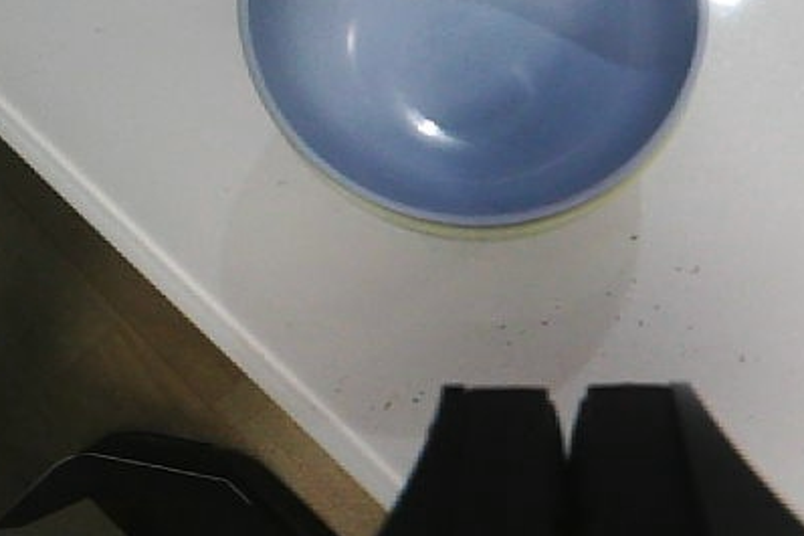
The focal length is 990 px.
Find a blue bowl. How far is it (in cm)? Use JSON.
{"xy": [471, 9], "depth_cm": 34.2}
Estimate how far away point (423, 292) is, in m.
0.332
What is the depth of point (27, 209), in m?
1.044
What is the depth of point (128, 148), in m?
0.347
